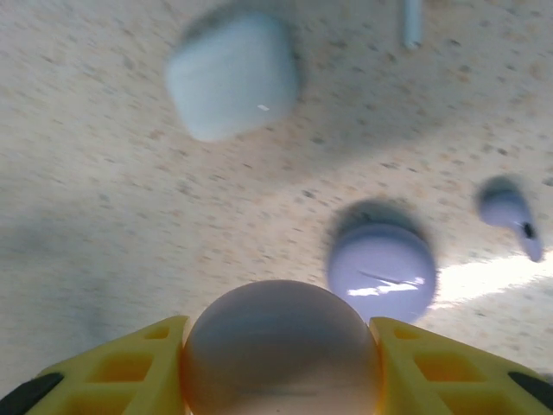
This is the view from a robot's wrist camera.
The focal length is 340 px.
- point [329, 333] vs point [454, 67] closest: point [329, 333]
- sensor-to-point [524, 270] distance: 6 inches
- foreground pick, point [290, 399] vs point [78, 245]: point [290, 399]
